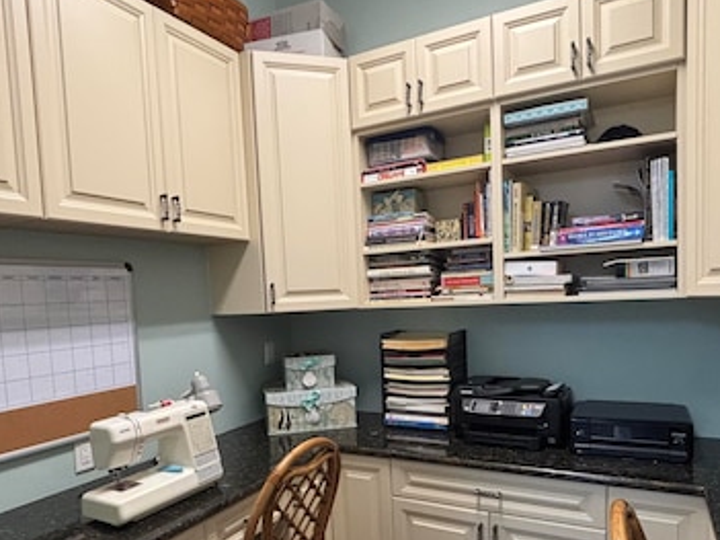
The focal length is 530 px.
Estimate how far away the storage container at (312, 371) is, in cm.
232.4
